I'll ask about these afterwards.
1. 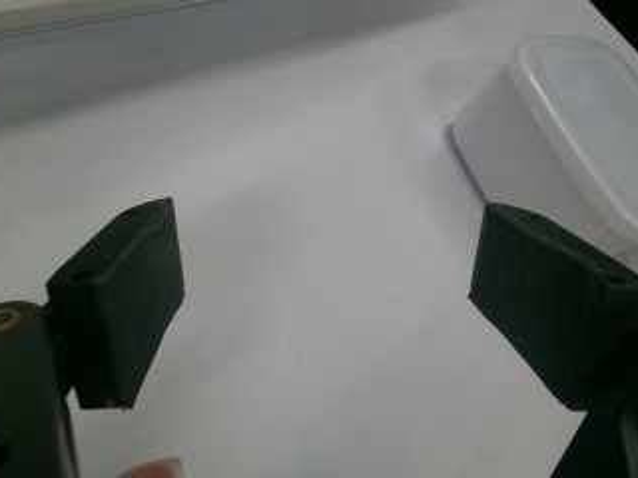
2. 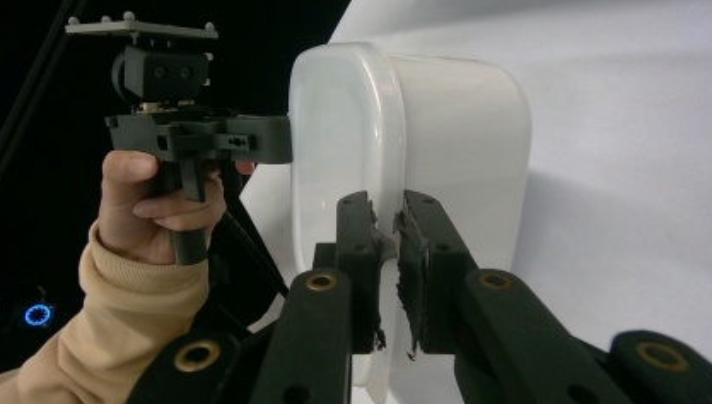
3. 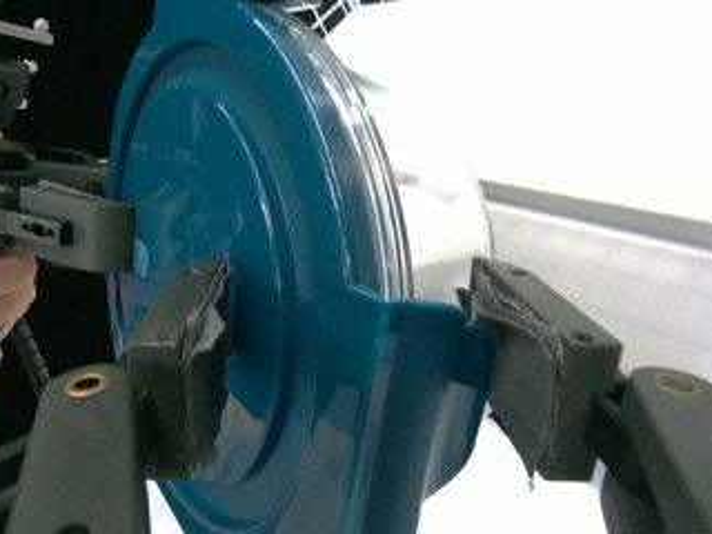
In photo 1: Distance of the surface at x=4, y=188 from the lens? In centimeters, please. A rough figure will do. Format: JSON {"value_cm": 15}
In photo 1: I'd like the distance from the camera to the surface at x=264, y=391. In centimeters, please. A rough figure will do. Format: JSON {"value_cm": 16}
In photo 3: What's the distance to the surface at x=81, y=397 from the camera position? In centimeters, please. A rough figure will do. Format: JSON {"value_cm": 6}
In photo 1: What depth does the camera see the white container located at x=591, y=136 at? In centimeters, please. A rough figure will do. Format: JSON {"value_cm": 22}
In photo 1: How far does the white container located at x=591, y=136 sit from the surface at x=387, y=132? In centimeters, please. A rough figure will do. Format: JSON {"value_cm": 10}
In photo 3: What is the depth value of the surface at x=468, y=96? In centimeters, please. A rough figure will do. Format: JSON {"value_cm": 59}
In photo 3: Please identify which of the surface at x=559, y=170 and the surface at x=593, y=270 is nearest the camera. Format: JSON {"value": "surface at x=593, y=270"}
